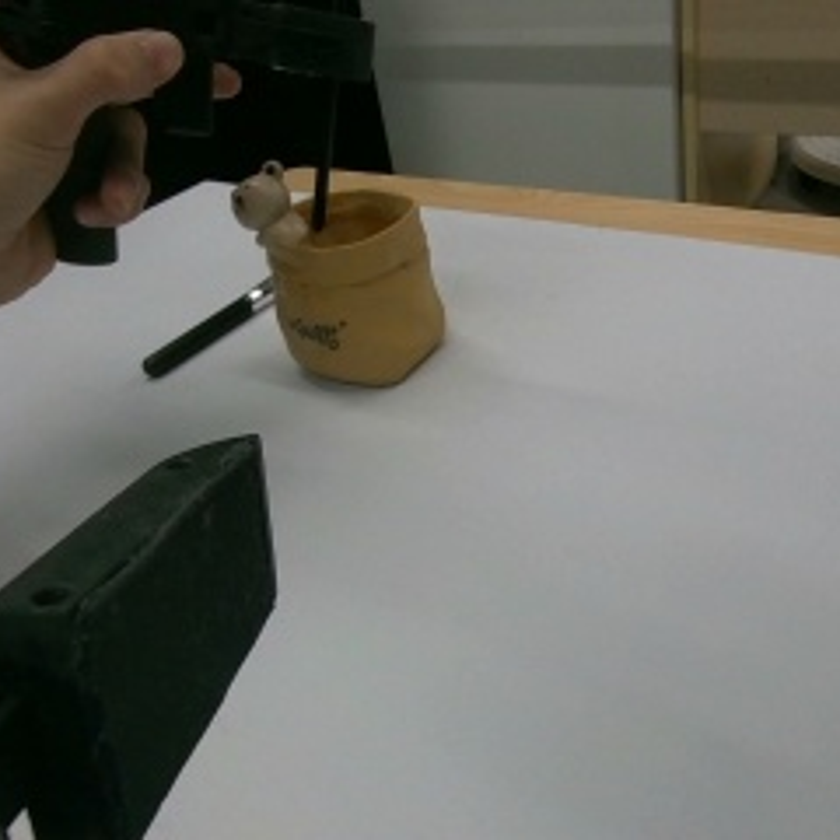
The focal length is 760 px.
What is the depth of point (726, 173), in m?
1.707
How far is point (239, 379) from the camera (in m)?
0.407
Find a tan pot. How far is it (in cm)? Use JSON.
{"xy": [358, 306], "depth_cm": 35.3}
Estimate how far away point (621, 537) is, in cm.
28.0
